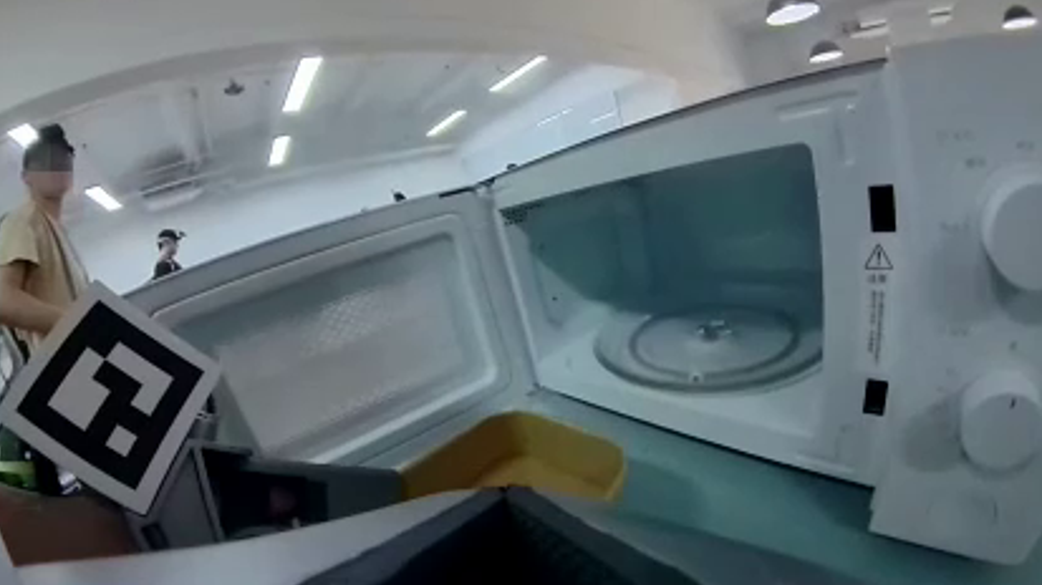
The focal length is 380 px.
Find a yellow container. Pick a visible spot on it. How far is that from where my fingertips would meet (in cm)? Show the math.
Where the fingertips would meet: pixel (487, 480), depth ≈ 10.7 cm
Yellow container: pixel (541, 457), depth ≈ 26.9 cm
Ahead = object depth - fingertip depth = 26.9 - 10.7 = 16.2 cm
Right of the fingertips ≈ 2.9 cm
Down from the fingertips ≈ 6.2 cm
Total distance = √(ahead² + right² + down²) = √(16.2² + 2.9² + 6.2²) = 17.6 cm
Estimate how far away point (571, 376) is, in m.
0.39
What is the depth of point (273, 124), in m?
4.09
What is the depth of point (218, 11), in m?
1.37
